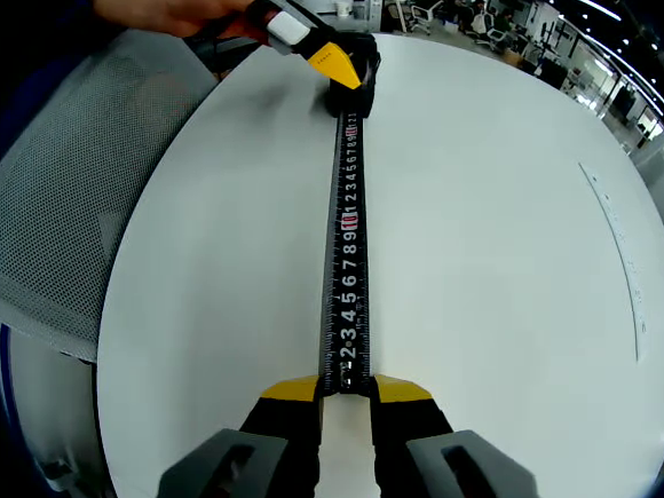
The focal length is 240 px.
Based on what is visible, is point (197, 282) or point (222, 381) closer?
point (222, 381)

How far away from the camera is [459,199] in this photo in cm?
17.5

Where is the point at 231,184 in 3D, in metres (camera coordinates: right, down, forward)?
(-0.086, -0.056, 0.192)

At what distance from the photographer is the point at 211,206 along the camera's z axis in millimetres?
184

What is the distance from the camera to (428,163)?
0.19 metres

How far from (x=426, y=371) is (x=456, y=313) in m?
0.04

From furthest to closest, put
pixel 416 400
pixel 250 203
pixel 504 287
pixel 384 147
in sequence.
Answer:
1. pixel 384 147
2. pixel 250 203
3. pixel 504 287
4. pixel 416 400

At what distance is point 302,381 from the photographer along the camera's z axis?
9.3cm

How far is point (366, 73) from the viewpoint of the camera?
180 millimetres

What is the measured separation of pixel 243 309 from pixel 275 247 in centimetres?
4.7

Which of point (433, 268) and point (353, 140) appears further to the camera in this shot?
point (353, 140)

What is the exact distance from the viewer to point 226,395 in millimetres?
121

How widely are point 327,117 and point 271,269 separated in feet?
0.56

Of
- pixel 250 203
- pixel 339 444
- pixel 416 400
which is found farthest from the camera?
pixel 250 203

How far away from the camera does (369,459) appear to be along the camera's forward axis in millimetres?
101

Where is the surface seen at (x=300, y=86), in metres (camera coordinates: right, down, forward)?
(-0.043, -0.215, 0.267)

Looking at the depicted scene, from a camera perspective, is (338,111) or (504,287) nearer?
(504,287)

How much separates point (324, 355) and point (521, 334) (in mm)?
138

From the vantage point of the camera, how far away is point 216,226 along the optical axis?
0.572ft

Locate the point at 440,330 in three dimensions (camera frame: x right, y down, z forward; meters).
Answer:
(0.066, 0.049, 0.133)

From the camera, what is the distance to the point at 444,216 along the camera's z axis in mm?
168

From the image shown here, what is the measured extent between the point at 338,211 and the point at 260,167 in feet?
0.30
